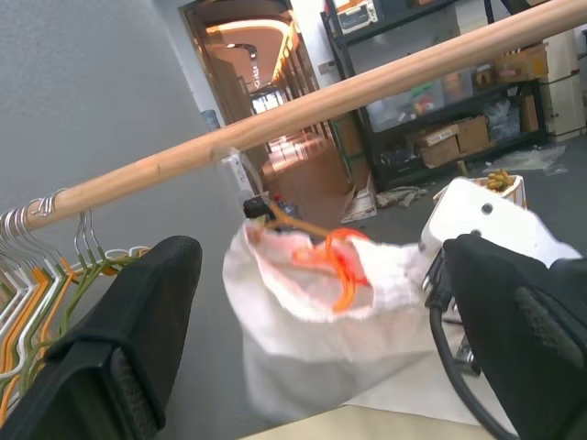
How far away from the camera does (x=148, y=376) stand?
65 millimetres

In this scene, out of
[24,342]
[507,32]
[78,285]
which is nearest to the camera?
[507,32]

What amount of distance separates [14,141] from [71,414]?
49.6 cm

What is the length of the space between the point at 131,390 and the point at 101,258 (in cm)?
42.4

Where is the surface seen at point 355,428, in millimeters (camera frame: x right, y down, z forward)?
(63, 206, 357)

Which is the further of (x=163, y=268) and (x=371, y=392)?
(x=371, y=392)

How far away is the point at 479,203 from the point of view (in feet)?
0.65

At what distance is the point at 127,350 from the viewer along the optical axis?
6.1 centimetres

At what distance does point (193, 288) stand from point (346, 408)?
0.35m

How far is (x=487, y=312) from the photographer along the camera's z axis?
0.08 m

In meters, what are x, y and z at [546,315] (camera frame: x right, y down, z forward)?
(0.045, 0.017, 0.063)

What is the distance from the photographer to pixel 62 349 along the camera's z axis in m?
0.06

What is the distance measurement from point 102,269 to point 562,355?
43.5cm

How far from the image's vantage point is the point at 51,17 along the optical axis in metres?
0.53

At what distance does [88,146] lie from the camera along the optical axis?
1.766 ft

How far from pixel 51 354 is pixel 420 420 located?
1.175 ft

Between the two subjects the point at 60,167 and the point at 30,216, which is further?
the point at 60,167

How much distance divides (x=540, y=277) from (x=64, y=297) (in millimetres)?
420

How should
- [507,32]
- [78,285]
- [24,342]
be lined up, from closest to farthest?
[507,32]
[24,342]
[78,285]

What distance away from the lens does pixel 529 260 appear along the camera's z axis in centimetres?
7.5

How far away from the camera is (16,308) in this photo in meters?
0.35

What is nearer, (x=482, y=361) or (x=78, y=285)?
(x=482, y=361)

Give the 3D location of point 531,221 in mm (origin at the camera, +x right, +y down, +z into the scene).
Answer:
(128, 0, 191)
